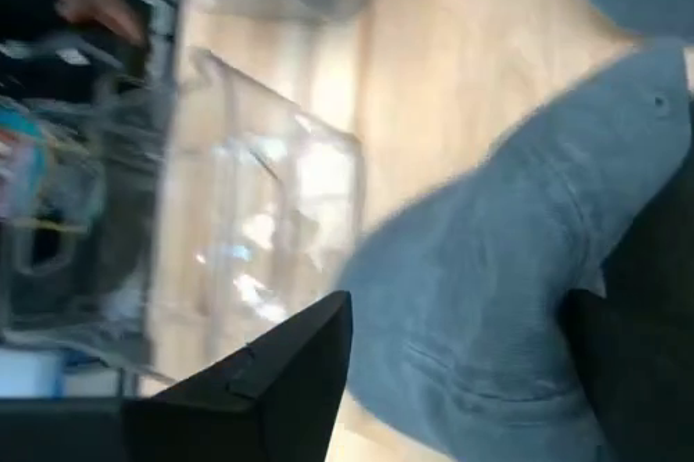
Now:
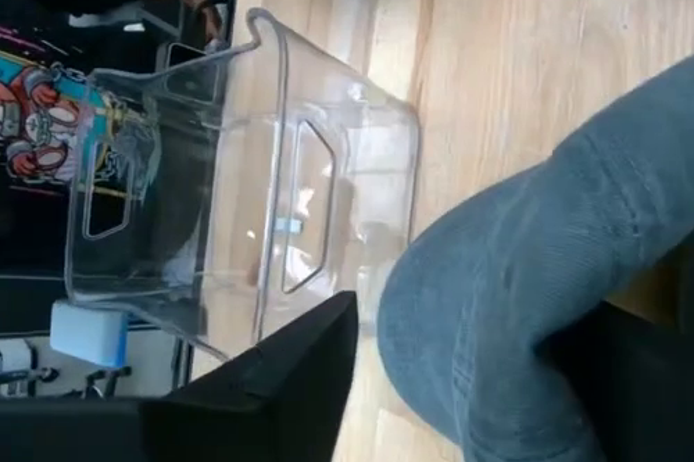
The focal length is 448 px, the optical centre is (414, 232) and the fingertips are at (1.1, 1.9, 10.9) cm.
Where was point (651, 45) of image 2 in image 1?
[556, 80]
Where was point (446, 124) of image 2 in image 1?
[386, 152]
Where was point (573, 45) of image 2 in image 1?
[494, 81]
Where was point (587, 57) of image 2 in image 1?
[506, 92]
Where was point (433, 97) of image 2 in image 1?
[374, 129]
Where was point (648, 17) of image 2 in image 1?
[553, 59]
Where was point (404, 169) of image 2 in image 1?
[350, 196]
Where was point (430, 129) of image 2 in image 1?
[373, 158]
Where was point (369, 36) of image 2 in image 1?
[311, 73]
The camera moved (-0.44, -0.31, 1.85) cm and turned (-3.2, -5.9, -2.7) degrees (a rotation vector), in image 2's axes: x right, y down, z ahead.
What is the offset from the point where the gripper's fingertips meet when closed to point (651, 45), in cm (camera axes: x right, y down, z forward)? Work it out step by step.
Same point in image 1: (556, 80)
Lens distortion: small
Without the rotation = (556, 80) rotated by (3.2, 5.9, 2.7) degrees = (621, 53)
Disparity in x = 621 - 651 = -30 px
Pixels from centre = 621 - 414 = 207 px
Depth = (focal length * move right - pixels from centre * move ahead) / disparity = (448 * (-0.44) - 207 * 1.85) / (-30) = (-197.12 - 382.95) / (-30) = -580.07 / (-30) = 19.3 cm
Right of the camera: about 10.4 cm
Down from the camera: about -8.2 cm
Offset = (right, down, depth) - fingertips = (10.4, -8.2, 19.3) - (1.1, 1.9, 10.9) = (9.3, -10.1, 8.4) cm
Between the fingers? no
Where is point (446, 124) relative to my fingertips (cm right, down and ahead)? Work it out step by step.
Same point in image 1: (386, 152)
Lens distortion: small
Without the rotation = (386, 152) rotated by (3.2, 5.9, 2.7) degrees = (437, 126)
Disparity in x = 437 - 446 = -9 px, too small to triangulate
Estimated depth: about 25.9 cm
Right of the camera = (x - centre x) * depth / focal length = (446 - 414) * 25.9 / 448 = 1.8 cm
Down from the camera = (y - centre y) * depth / focal length = (124 - 232) * 25.9 / 448 = -6.2 cm
Offset = (right, down, depth) - fingertips = (1.8, -6.2, 25.9) - (1.1, 1.9, 10.9) = (0.7, -8.1, 15.0) cm
Between the fingers? no
